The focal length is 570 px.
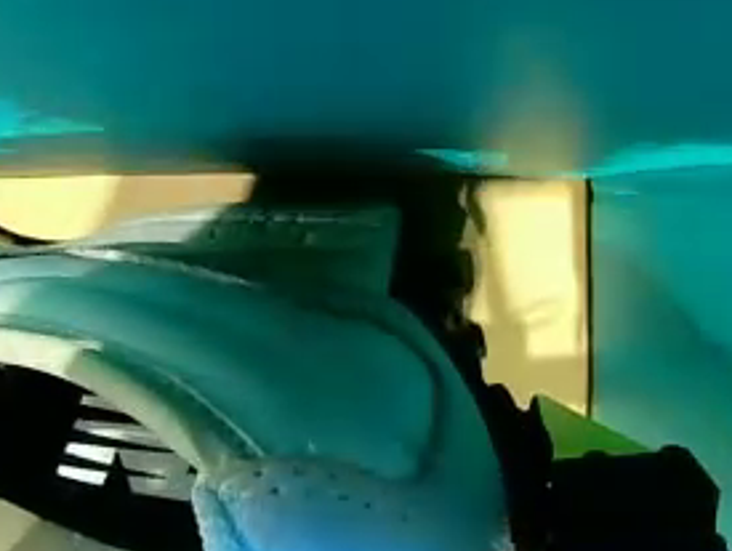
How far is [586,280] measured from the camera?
0.151m

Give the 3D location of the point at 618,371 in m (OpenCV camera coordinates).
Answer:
(0.064, 0.027, 0.135)

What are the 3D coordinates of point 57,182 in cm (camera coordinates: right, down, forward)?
(-9.6, -2.4, 15.3)

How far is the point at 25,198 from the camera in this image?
0.153 meters

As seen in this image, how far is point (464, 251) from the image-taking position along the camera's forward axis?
0.151 m

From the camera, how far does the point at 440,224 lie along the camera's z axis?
5.91 inches

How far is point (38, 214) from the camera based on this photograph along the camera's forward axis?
6.06 inches

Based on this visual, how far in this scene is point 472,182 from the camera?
148mm

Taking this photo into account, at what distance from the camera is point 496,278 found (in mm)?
151

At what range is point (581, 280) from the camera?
151 millimetres

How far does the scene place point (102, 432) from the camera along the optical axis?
0.378ft

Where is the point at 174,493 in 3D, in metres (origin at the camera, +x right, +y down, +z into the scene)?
(-0.044, 0.049, 0.115)
